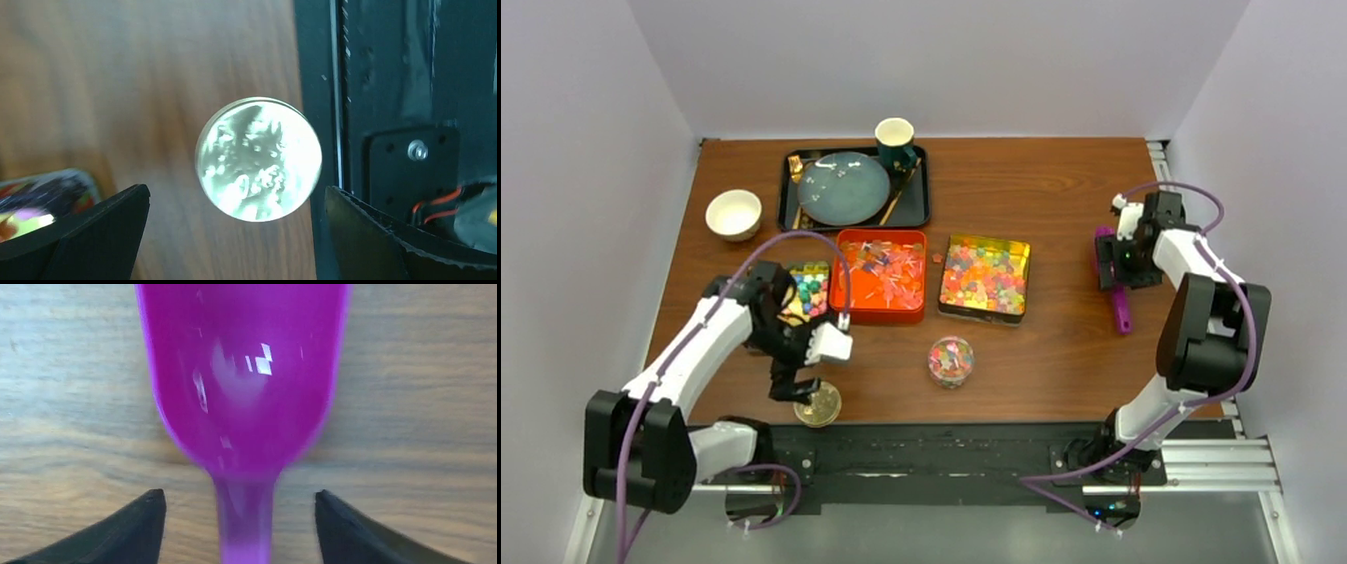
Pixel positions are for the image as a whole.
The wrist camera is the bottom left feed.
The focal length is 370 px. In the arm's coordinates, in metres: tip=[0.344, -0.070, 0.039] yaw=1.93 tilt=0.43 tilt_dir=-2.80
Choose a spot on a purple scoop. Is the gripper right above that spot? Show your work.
Purple scoop: at (244, 364)
Where the gripper would land: (238, 470)
Offset right in the image ≈ 0.003 m
Offset up in the image ≈ 0.049 m
Image right, in the arm's axes = (cos(yaw), sin(yaw)) = (cos(1.93), sin(1.93)) = (-0.352, 0.936)
Image up, in the arm's axes = (-sin(yaw), cos(yaw)) = (-0.936, -0.352)
Move = offset right · image right + offset up · image up = 0.003 · (-0.352, 0.936) + 0.049 · (-0.936, -0.352) = (-0.047, -0.014) m
Target = tip + move = (0.344, -0.070) + (-0.047, -0.014) = (0.297, -0.084) m
Length of the move = √((-0.047)² + (-0.014)²) = 0.049 m
Lined up (within 0.02 m)? 0.049 ≥ 0.02, so no
